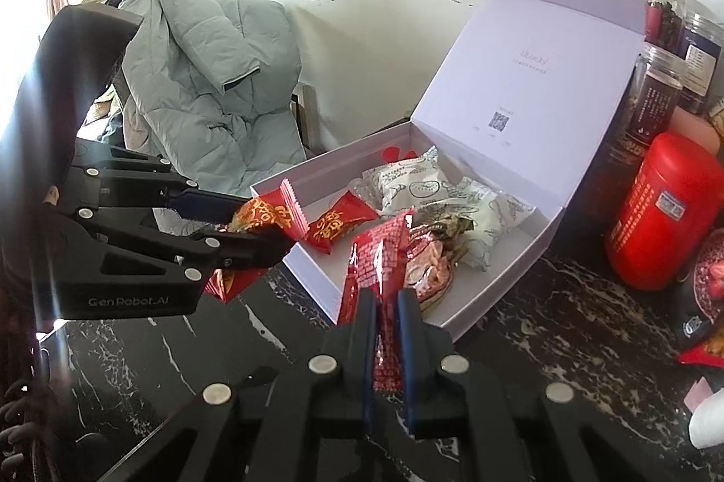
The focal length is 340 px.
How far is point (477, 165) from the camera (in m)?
0.38
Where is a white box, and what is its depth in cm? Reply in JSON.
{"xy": [549, 45], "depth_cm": 33.1}
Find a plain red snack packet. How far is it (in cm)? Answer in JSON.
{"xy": [271, 208], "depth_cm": 18.4}
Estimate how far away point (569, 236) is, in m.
0.36
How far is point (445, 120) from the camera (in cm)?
40.1
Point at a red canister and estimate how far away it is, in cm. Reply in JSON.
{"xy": [676, 198], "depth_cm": 22.5}
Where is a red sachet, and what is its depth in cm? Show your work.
Pixel: (349, 211)
Edges: (316, 247), (364, 202)
Apparent span = √((364 - 316)² + (247 - 202)²) = 66 px
Actual span ≈ 6.7 cm
Depth = focal length · actual span / apparent span = 340 · 6.7 / 66 = 34.5 cm
